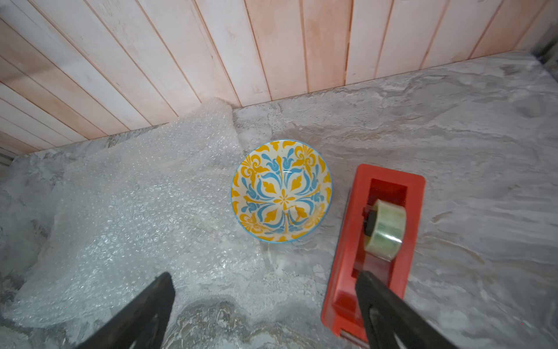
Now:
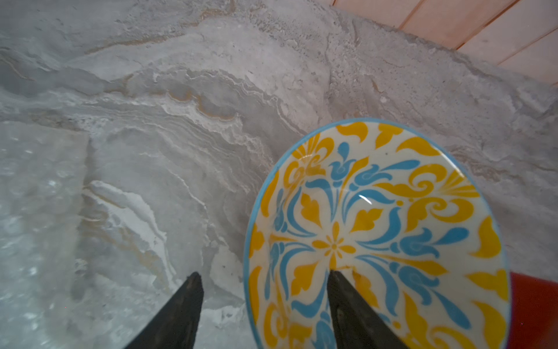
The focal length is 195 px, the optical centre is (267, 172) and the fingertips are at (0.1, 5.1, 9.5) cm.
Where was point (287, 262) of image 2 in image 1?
[262, 211]
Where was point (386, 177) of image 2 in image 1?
[292, 160]
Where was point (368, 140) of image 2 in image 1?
[271, 149]
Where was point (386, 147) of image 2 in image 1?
[279, 148]
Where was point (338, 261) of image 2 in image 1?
[287, 205]
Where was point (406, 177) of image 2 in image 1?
[295, 156]
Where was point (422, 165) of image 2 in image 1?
[294, 149]
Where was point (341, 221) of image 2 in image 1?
[285, 187]
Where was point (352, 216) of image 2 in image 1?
[290, 183]
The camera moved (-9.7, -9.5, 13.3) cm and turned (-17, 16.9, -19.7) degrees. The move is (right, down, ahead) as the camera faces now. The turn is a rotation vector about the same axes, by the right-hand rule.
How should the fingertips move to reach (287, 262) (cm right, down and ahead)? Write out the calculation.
Same point in image 1: (262, 211)
Lens distortion: small
Without the rotation = (262, 211) rotated by (17, -16.9, 19.7) degrees = (200, 139)
Parallax in y = 139 - 262 = -123 px
Pixels from centre = 139 - 172 = -33 px
Depth = (focal length * move down - pixels from centre * move ahead) / parallax = (195 * (-9.5) - (-33) * 13.3) / (-123) = (-1852.5 - (-438.9)) / (-123) = -1413.6 / (-123) = 11.5 cm
Right of the camera: about 1.2 cm
Down from the camera: about 5.0 cm
Offset = (right, down, depth) - fingertips = (1.2, 5.0, 11.5) - (0.1, 5.1, 9.5) = (1.1, -0.1, 2.0) cm
Would the fingertips close on that exact spot? no
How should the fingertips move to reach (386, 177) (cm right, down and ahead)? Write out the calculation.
Same point in image 1: (292, 160)
Lens distortion: small
Without the rotation = (292, 160) rotated by (17, -16.9, 19.7) degrees = (248, 99)
Parallax in x = 248 - 386 = -138 px
Pixels from centre = 248 - 267 = -19 px
Depth = (focal length * move right - pixels from centre * move ahead) / parallax = (195 * (-9.7) - (-19) * 13.3) / (-138) = (-1891.5 - (-252.7)) / (-138) = -1638.8 / (-138) = 11.9 cm
Right of the camera = (x - centre x) * depth / focal length = (386 - 267) * 11.9 / 195 = 7.3 cm
Down from the camera = (y - centre y) * depth / focal length = (177 - 172) * 11.9 / 195 = 0.3 cm
Offset = (right, down, depth) - fingertips = (7.3, 0.3, 11.9) - (0.1, 5.1, 9.5) = (7.2, -4.8, 2.4) cm
Would the fingertips close on that exact spot? no
